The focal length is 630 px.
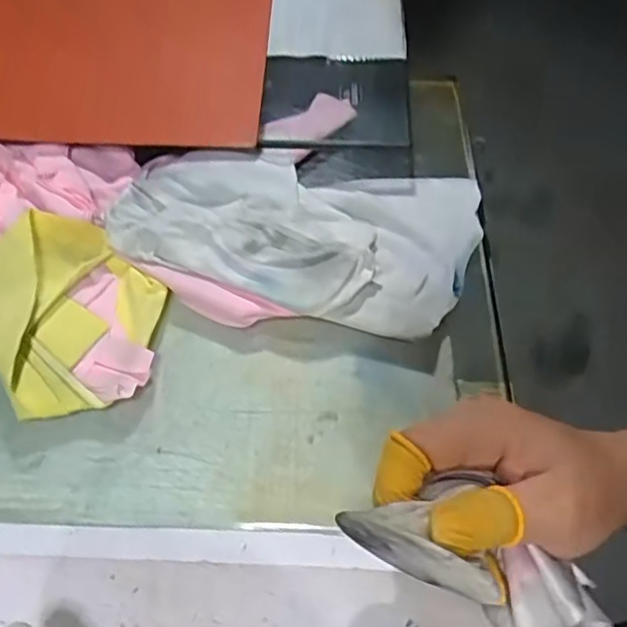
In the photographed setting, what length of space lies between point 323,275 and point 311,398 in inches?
2.67

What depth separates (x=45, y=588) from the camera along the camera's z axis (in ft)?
0.882

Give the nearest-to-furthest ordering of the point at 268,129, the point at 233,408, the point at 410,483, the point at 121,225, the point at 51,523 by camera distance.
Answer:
the point at 410,483 → the point at 51,523 → the point at 233,408 → the point at 121,225 → the point at 268,129

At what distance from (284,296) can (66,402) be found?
0.400ft

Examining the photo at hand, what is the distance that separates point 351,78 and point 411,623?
1.076 ft

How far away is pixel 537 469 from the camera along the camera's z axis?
0.764 ft

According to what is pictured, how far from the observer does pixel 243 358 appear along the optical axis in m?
0.341

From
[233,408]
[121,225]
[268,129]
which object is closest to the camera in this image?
[233,408]

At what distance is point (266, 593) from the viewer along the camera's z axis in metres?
0.267

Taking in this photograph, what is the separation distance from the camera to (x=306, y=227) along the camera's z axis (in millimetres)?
362

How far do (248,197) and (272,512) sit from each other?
0.590 ft

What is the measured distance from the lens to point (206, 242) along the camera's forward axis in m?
0.349

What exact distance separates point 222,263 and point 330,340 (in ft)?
0.238

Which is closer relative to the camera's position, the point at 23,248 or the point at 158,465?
the point at 158,465

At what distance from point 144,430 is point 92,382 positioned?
36 millimetres

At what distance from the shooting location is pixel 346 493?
0.300 metres

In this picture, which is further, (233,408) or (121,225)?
(121,225)

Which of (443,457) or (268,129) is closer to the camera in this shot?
(443,457)

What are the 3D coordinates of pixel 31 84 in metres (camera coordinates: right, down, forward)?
(-0.217, -0.176, 0.483)

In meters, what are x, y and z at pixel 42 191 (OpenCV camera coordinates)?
(-0.157, -0.070, 0.363)

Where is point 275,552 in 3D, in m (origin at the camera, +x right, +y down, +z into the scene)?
(-0.017, 0.105, 0.275)

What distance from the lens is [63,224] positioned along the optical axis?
352mm

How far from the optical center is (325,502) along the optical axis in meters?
0.296
